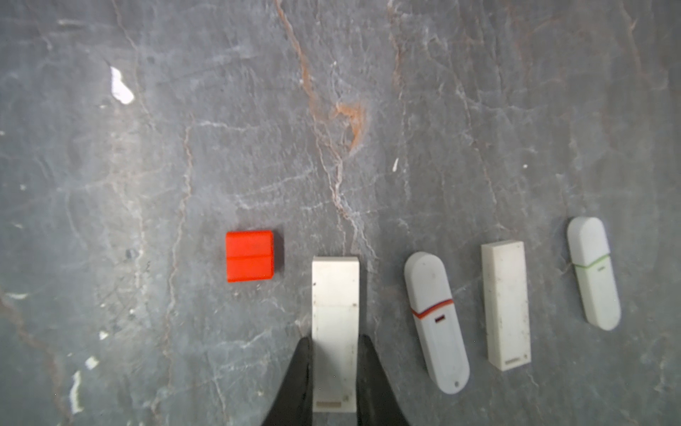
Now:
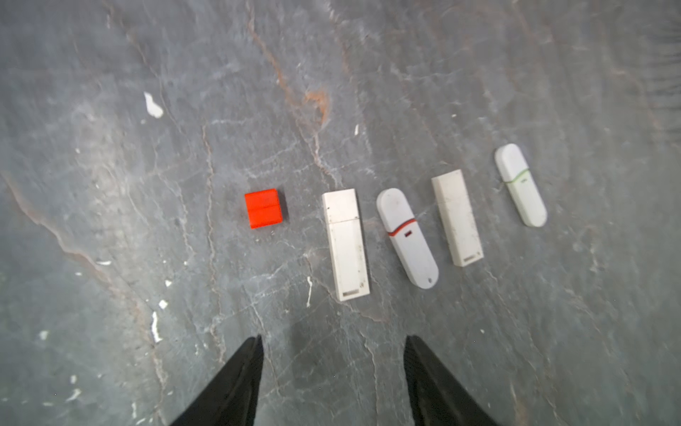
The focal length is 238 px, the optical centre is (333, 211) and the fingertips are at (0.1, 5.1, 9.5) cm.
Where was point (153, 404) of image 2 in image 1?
out of view
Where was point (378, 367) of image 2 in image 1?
out of view
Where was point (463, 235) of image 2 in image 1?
[510, 329]
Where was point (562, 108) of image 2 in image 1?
[663, 178]
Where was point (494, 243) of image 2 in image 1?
[544, 340]
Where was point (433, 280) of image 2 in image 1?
[461, 384]
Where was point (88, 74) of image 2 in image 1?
[34, 26]
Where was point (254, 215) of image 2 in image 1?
[235, 265]
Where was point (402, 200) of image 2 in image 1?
[441, 273]
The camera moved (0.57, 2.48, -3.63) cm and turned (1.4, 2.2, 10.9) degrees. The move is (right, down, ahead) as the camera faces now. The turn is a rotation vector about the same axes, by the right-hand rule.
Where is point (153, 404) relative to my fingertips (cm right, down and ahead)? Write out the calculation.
In image 1: out of view, so can't triangulate
Estimated depth ≈ 11.1 cm
Right of the camera ≈ -8.4 cm
Down from the camera ≈ 8.4 cm
From the fingertips = (right, down, depth) - fingertips = (-8.4, 8.4, 11.1) - (0.1, 5.1, 9.5) = (-8.5, 3.3, 1.6) cm
Would closing now pinch that exact spot? no
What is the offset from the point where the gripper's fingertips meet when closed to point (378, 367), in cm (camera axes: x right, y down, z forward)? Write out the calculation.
In image 1: out of view, so can't triangulate
Estimated depth ≈ 14.1 cm
Right of the camera ≈ 2.7 cm
Down from the camera ≈ 8.6 cm
From the fingertips = (right, down, depth) - fingertips = (2.7, 8.6, 14.1) - (0.1, 5.1, 9.5) = (2.6, 3.5, 4.6) cm
Would closing now pinch that exact spot? no
